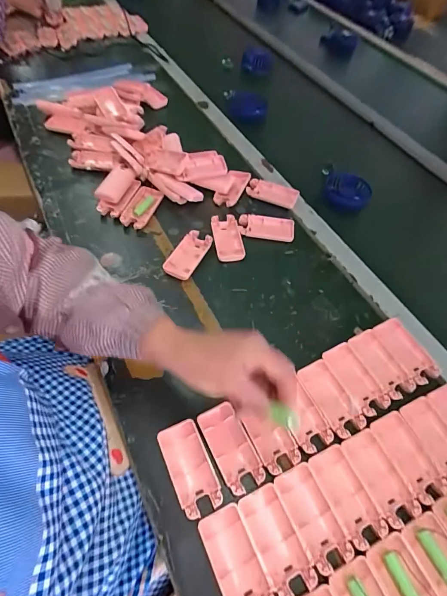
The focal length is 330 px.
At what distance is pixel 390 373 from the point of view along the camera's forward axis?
1.465 feet

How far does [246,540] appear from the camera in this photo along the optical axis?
336 millimetres

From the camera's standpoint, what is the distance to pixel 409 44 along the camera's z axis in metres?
1.423

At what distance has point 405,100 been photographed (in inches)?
47.98

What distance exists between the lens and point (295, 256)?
565 millimetres

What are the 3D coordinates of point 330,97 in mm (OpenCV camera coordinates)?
(293, -546, 913)

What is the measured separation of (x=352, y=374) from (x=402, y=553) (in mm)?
187

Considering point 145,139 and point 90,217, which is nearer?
point 90,217

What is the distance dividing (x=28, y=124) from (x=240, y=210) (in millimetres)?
513

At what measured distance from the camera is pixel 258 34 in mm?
1172

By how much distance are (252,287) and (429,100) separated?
1166 mm

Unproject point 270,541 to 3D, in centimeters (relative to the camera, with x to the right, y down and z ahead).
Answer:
(4.8, 24.7, 34.0)

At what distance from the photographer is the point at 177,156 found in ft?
1.997

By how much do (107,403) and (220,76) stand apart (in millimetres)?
1058

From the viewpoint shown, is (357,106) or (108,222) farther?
(357,106)

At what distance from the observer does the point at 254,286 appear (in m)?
0.521

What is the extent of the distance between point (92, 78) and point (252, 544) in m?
1.048

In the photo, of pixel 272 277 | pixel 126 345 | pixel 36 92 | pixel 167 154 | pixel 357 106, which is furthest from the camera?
pixel 357 106

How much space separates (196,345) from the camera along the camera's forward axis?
297 mm

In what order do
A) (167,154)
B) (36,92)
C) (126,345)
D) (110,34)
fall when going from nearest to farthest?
1. (126,345)
2. (167,154)
3. (36,92)
4. (110,34)

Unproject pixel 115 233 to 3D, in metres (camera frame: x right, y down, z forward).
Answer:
(-0.186, -0.111, 0.575)

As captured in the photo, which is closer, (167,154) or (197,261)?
(197,261)

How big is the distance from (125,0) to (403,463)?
166.6cm
